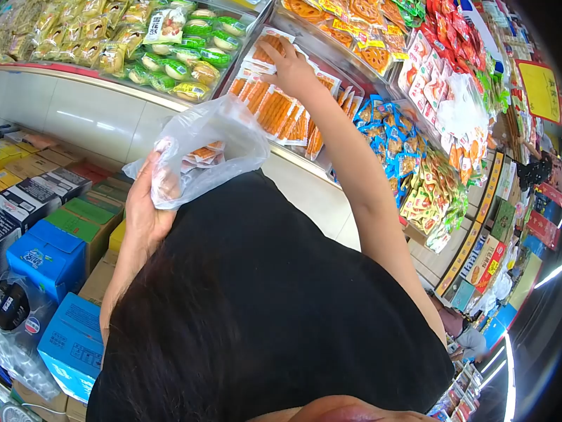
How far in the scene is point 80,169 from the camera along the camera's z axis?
33.03 inches

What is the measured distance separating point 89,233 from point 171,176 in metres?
0.555

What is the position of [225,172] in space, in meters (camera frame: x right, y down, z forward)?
(-0.090, -0.063, 0.345)

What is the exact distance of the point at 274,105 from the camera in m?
0.409

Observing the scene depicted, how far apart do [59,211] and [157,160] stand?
720 mm

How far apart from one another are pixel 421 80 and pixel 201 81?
0.523 m

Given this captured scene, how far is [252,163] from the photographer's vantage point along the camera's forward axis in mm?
426

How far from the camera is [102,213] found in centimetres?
61.7

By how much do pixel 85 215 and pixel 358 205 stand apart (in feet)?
2.876

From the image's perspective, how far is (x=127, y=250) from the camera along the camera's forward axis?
224mm

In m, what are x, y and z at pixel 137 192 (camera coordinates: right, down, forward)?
(-0.169, -0.023, 0.215)

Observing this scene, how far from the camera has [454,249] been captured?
56.05 inches

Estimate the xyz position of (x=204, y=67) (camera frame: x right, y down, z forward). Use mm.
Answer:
(-150, -303, 358)

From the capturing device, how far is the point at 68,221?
0.480 m

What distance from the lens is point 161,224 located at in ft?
0.802

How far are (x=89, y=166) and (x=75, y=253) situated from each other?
0.851 metres

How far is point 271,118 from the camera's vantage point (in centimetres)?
41.8
